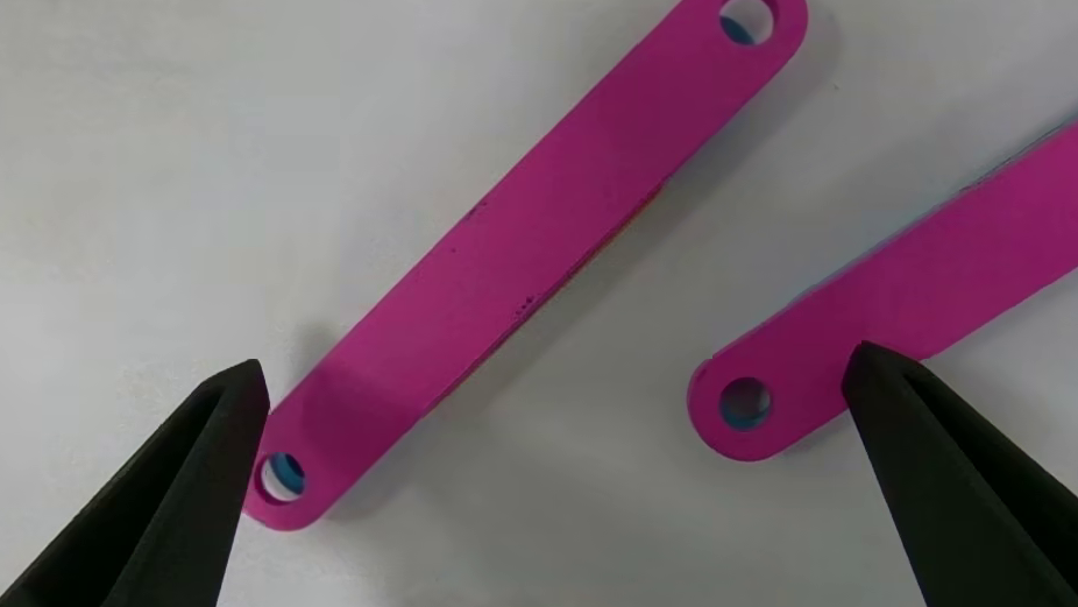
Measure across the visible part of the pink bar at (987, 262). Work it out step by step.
Physical size ≈ 2.0 cm
Endpoints: (949, 202), (1014, 304)
Size in the image = √((1014 − 949)² + (304 − 202)²) = 121 px
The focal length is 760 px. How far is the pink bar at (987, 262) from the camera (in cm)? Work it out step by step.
Depth = focal length × physical size / size in the image = 760 × 2.0 / 121 = 12.6 cm
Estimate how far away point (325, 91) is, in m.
0.141
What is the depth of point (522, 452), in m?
0.142
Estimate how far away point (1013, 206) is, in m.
0.124
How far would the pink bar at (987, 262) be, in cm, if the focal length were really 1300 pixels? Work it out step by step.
Depth = focal length × physical size / size in the image = 1300 × 2.0 / 121 = 21.5 cm
